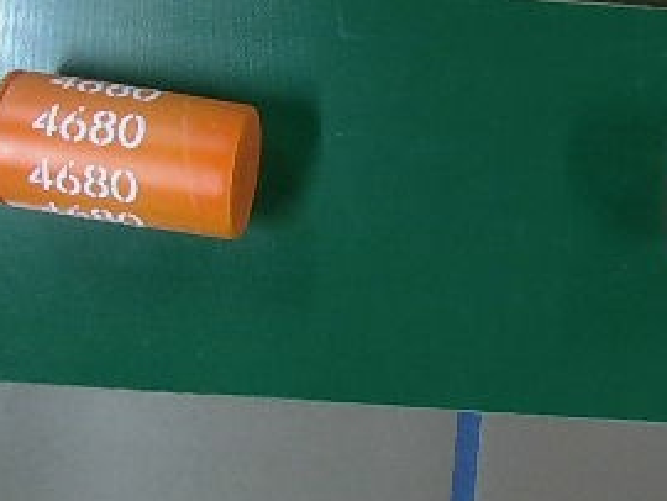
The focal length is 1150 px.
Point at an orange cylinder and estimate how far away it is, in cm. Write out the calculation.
Position in the image: (97, 149)
Edge pixels: (111, 220), (131, 88)
Span in the image = √((131 − 111)² + (220 − 88)²) = 134 px
Real span ≈ 4.5 cm
Distance from the camera = focal length × real span / span in the image = 1150 × 4.5 / 134 = 38.6 cm
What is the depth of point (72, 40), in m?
0.406
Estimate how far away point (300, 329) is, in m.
0.413
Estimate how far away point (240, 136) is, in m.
0.381
